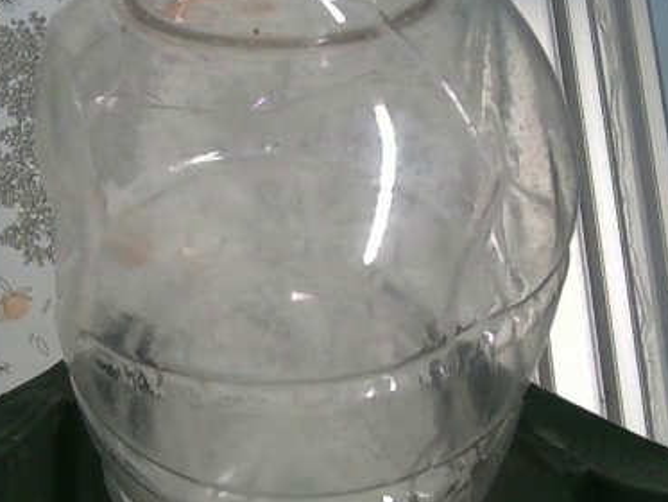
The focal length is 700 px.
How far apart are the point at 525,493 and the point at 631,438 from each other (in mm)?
14

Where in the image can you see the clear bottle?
(380, 185)

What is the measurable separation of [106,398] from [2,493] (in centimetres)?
3.8

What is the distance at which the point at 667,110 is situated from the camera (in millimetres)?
347

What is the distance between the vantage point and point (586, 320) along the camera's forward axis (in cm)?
33.0

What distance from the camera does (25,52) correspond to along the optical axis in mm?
321

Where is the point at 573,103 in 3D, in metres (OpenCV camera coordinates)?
(0.114, -0.071, 0.343)

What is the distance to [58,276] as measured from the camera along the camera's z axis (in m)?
0.305

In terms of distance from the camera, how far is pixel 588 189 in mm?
338

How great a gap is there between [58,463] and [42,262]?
0.239 meters

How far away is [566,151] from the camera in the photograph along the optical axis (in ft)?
1.106

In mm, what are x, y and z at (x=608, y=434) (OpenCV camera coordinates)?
(34, 23, 88)

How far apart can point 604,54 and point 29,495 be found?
1.107 ft

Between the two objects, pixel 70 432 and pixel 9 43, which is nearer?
pixel 70 432

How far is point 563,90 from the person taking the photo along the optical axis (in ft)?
1.125

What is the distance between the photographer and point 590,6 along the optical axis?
351 millimetres
